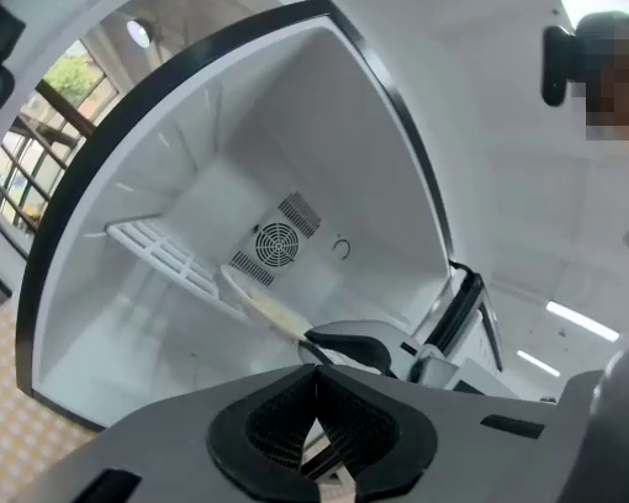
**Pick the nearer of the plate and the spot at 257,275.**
The plate.

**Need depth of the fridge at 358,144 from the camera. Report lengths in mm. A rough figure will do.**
Looks like 202 mm.

